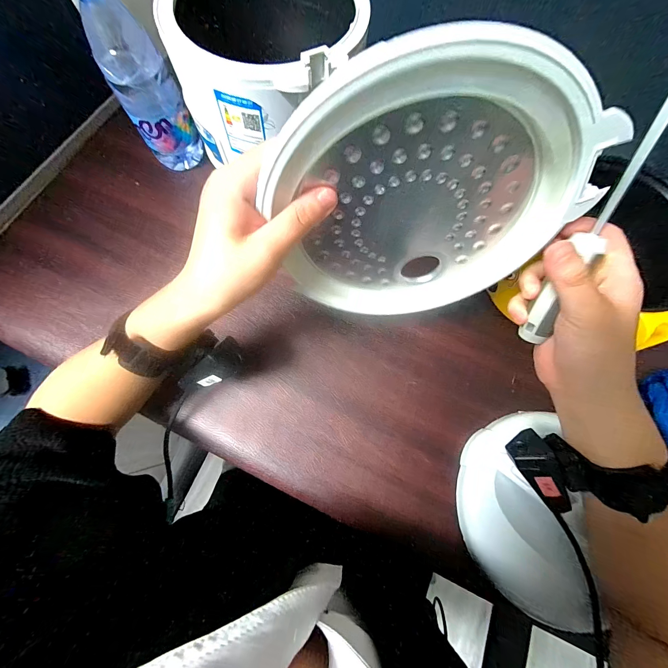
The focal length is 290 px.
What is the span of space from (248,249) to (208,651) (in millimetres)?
218

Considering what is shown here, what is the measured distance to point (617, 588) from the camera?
253mm

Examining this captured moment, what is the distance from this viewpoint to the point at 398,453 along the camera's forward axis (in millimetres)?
337

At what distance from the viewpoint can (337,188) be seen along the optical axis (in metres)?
0.176

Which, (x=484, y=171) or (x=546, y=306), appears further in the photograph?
(x=546, y=306)

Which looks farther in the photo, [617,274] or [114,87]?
[114,87]

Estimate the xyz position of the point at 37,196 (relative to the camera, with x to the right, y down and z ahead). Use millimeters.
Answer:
(-435, -202, 419)

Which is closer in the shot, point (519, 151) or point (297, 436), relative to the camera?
point (519, 151)

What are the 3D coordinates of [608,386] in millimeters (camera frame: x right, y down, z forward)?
(195, 37, 203)

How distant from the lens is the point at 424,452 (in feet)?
1.117

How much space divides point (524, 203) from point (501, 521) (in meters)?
0.304

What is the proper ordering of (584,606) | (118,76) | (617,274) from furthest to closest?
(118,76), (584,606), (617,274)

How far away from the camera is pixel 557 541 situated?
27.9cm

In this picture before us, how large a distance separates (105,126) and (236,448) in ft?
1.799

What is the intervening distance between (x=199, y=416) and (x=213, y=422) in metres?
0.019

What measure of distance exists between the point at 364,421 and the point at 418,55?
0.317 meters

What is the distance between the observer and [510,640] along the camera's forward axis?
15.63 inches

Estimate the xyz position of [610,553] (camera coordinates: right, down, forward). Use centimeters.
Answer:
(25.3, 20.0, 26.1)

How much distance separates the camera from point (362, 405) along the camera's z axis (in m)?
0.351

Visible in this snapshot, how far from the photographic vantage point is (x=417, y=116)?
0.143 m

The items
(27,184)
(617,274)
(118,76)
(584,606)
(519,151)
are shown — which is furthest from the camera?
(27,184)

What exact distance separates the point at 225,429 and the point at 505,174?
0.354 metres

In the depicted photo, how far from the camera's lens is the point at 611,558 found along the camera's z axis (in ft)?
0.852
